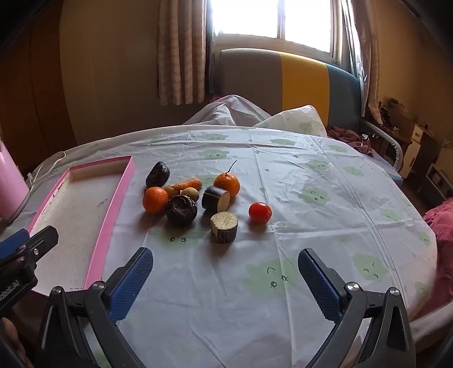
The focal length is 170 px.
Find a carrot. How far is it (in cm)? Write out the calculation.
Position in the image: (191, 183)
Endpoints: (175, 184), (202, 184)
Apparent size = 202 − 175 = 27 px
True size ≈ 4.3 cm
Distance = focal length × true size / apparent size = 170 × 4.3 / 27 = 27.1 cm
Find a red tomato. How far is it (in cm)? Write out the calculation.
Position in the image: (260, 212)
Endpoints: (248, 213), (271, 213)
Apparent size = 271 − 248 = 23 px
True size ≈ 3.0 cm
Distance = focal length × true size / apparent size = 170 × 3.0 / 23 = 22.2 cm
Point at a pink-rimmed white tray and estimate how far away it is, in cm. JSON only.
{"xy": [82, 206], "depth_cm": 23.9}
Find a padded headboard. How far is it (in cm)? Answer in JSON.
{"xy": [277, 81], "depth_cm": 87.7}
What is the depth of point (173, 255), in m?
0.19
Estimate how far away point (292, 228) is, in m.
0.22
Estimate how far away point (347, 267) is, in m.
0.17
